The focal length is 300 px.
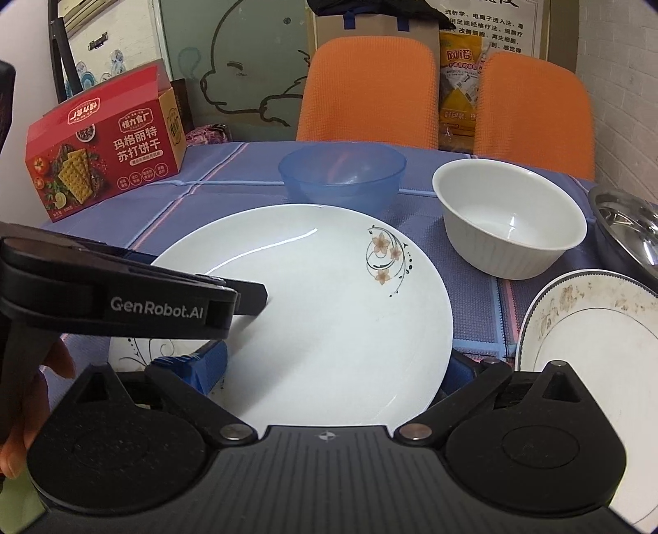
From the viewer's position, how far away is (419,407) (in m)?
0.10

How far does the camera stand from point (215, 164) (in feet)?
1.17

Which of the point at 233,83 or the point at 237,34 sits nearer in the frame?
the point at 237,34

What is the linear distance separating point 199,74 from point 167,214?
4.607 feet

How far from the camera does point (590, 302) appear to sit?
13.9cm

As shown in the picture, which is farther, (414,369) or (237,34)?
(237,34)

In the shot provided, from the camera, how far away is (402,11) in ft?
2.25

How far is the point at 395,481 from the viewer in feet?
0.14

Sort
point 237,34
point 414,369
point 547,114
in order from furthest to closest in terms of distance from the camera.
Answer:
point 237,34, point 547,114, point 414,369

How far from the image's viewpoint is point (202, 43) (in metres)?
1.10

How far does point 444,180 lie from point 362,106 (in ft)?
1.93

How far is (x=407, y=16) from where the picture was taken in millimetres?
703

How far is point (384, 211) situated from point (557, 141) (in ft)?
2.30

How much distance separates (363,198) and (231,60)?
1.40 metres

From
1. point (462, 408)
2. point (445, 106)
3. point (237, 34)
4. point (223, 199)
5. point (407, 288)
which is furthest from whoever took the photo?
point (237, 34)

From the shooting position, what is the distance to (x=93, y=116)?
263 millimetres

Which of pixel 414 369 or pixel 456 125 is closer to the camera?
pixel 414 369

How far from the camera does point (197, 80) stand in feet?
4.08

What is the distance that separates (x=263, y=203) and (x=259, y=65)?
1.25 metres

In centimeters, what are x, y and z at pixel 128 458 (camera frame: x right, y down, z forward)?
(-3.7, 3.6, 4.0)

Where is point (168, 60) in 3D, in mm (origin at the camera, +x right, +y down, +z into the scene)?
(-845, -1097, 1179)

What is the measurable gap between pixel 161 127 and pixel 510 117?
2.451ft

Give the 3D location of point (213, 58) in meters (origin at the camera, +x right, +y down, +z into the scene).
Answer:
(-0.555, -1.011, 1.149)
